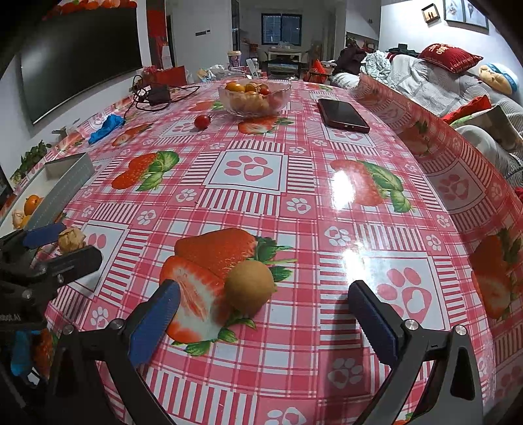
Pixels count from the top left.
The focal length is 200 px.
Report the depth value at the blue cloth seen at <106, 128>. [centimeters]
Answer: 32.8 centimeters
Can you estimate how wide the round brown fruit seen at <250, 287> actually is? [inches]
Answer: 1.0 inches
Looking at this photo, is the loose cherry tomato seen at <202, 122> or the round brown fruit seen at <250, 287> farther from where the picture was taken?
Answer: the loose cherry tomato
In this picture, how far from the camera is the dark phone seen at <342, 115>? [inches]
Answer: 11.7 inches
